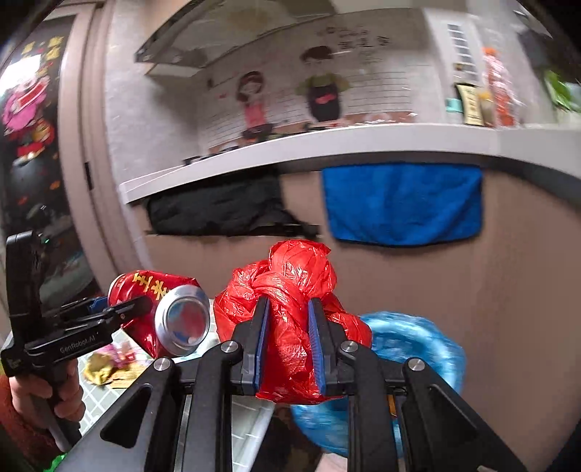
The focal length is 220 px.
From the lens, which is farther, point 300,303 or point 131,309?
point 131,309

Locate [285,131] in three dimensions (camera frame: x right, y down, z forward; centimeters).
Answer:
(-1.7, -57.0, 101.3)

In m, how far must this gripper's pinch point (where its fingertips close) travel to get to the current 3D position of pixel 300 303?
0.011

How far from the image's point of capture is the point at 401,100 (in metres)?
0.716

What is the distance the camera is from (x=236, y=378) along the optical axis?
6.5 cm

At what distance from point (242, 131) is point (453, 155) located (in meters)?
1.082

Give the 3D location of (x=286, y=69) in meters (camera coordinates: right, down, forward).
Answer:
(-0.012, -0.876, 0.856)

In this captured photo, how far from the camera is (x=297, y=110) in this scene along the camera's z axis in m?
0.939

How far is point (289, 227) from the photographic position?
558 mm

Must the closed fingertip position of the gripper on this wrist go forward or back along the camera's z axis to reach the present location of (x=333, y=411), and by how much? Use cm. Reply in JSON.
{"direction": "forward", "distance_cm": 9.8}

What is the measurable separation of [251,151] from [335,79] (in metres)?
0.688

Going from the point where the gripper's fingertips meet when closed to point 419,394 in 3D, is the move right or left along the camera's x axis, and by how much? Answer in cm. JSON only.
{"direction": "right", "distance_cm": 3.9}

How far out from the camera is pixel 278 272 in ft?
0.464

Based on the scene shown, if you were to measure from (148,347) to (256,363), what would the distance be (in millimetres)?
154

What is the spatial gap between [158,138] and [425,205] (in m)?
1.284

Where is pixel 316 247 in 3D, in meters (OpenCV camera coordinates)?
(0.019, 0.001, 0.156)

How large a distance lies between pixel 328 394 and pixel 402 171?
0.427 m

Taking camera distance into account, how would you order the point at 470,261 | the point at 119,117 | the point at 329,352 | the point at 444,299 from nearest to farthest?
the point at 329,352 < the point at 470,261 < the point at 444,299 < the point at 119,117

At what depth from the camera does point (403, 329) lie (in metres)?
0.333

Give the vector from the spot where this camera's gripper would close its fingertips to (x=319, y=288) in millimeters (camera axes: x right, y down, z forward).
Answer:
(17, -11, 5)

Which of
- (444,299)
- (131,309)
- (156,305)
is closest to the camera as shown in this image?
(131,309)

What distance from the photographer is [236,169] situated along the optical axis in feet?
1.731

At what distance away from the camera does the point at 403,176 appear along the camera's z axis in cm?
38.2

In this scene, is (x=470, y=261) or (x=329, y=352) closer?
(x=329, y=352)

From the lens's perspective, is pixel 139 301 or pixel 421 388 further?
pixel 139 301

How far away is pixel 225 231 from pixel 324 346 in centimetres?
60.6

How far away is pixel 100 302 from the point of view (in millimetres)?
174
